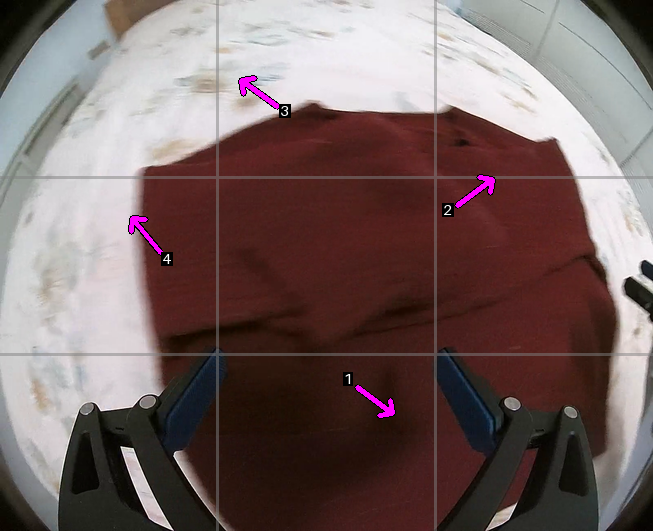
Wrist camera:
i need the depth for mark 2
197mm
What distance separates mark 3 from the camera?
277mm
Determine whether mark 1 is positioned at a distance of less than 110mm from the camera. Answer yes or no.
No
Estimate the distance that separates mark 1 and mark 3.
441mm
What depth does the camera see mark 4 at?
205mm
